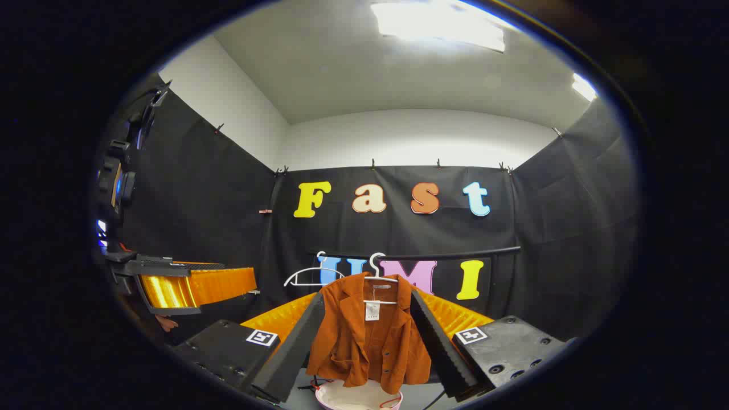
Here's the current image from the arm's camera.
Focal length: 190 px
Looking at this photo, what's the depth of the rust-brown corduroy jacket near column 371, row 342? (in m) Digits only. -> 0.491
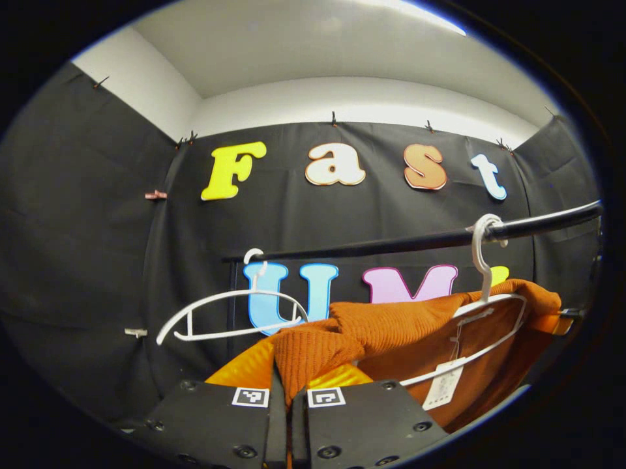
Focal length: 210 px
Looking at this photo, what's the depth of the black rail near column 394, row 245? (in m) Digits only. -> 0.218
